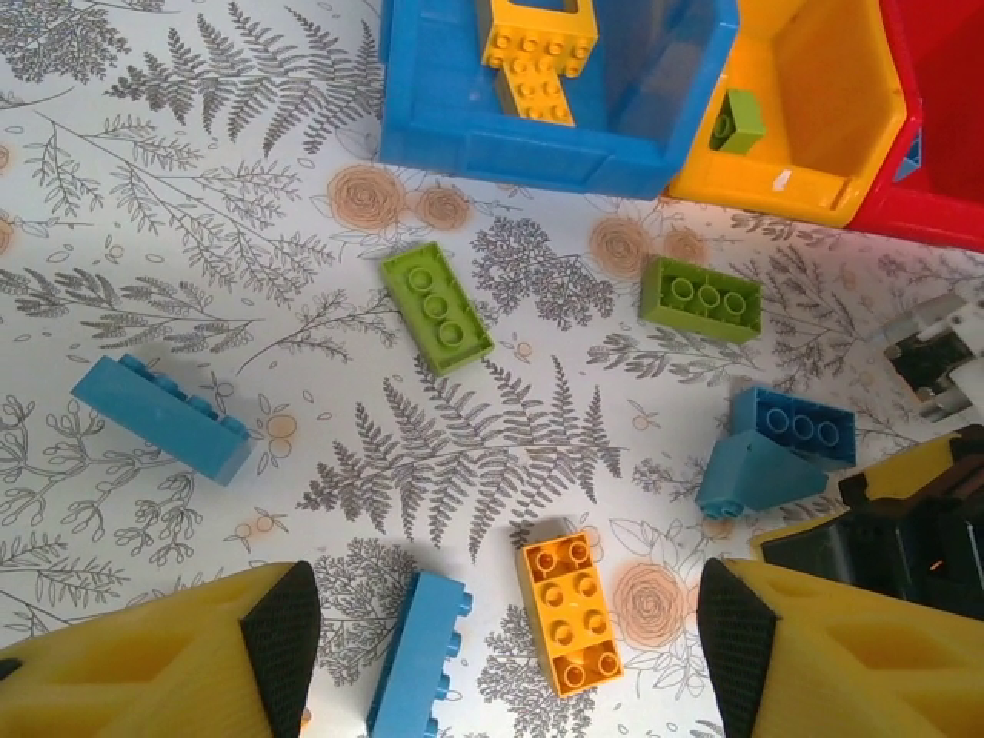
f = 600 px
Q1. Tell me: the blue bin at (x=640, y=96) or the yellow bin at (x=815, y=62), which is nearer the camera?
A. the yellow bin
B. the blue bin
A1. B

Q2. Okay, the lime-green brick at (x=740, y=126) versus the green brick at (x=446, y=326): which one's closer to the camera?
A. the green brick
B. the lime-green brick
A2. A

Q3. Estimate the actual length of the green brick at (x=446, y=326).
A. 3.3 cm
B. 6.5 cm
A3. B

